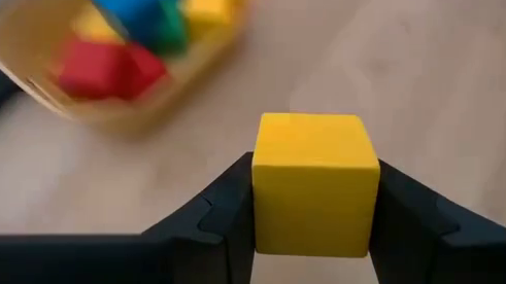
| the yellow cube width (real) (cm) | 3.1 |
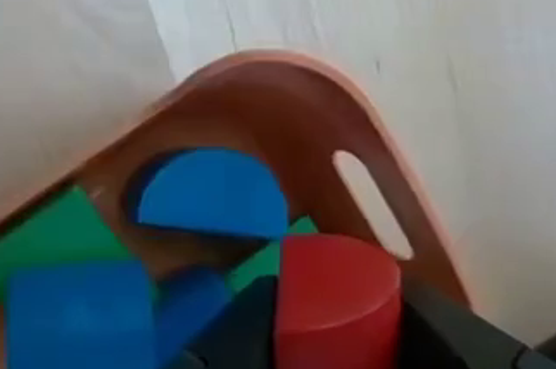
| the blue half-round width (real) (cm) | 2.0 |
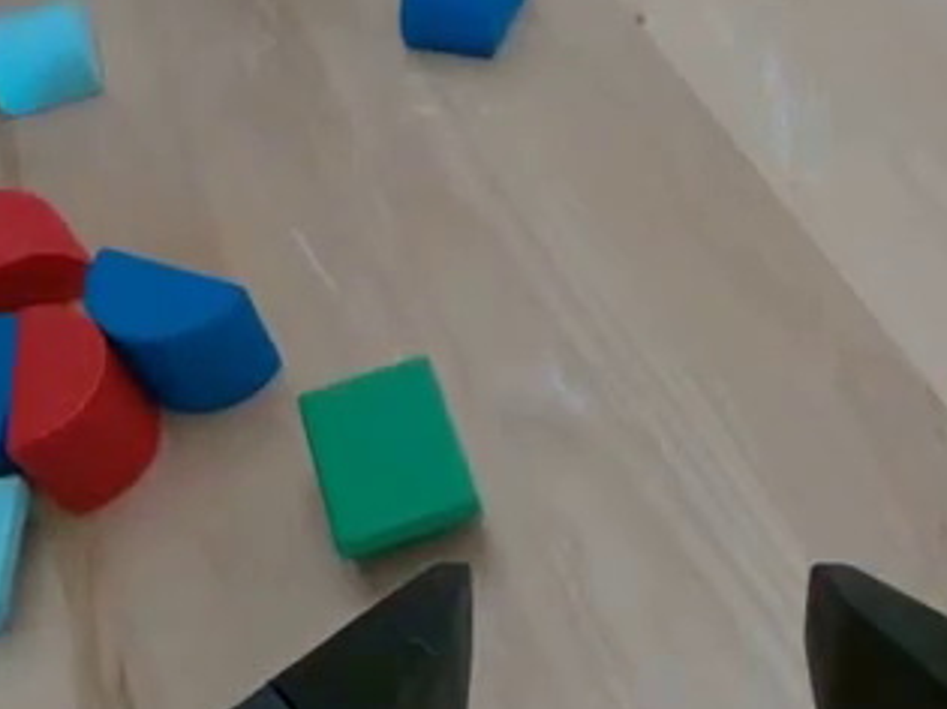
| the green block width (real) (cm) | 3.0 |
